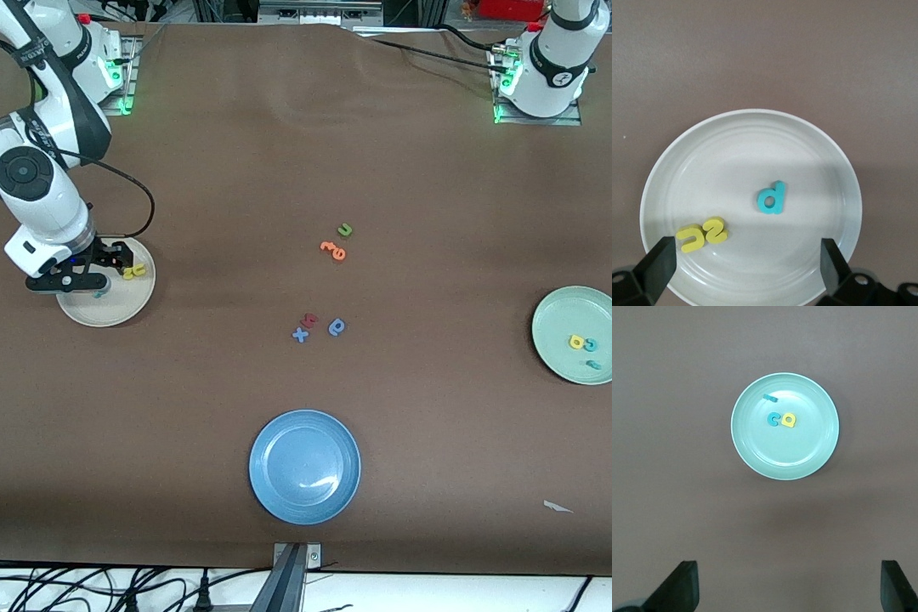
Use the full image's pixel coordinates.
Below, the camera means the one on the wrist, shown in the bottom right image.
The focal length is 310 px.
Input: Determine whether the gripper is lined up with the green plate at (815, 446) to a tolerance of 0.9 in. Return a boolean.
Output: false
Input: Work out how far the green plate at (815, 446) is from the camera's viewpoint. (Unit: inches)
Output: about 23.1 in
